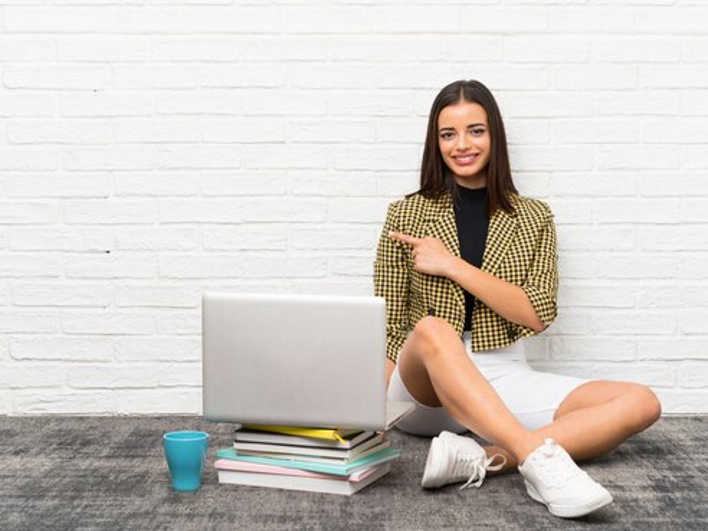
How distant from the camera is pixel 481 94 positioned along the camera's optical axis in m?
3.00

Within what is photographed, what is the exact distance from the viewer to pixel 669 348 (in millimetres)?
3279

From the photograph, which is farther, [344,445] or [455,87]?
[455,87]

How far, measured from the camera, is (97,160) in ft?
10.6

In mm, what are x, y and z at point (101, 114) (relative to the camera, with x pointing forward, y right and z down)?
(3232, -749, -448)

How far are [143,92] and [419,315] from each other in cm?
106

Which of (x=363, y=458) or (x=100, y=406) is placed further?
(x=100, y=406)

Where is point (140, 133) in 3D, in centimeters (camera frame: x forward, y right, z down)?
(323, -63, -39)

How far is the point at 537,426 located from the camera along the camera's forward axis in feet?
9.04

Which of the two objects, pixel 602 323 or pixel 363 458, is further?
pixel 602 323

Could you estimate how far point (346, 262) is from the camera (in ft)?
10.7

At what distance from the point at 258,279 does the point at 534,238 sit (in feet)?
2.78

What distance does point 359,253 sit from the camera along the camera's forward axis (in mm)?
3254

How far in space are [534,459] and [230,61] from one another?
5.12ft

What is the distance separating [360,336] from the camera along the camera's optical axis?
2285 millimetres

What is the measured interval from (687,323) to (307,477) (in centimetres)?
144

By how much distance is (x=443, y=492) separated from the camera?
241 cm

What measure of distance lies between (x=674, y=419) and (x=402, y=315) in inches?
36.3

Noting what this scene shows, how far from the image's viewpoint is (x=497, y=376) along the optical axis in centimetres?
284

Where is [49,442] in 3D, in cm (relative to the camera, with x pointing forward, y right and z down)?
(293, -82, 48)

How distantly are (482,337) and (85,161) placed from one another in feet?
4.26
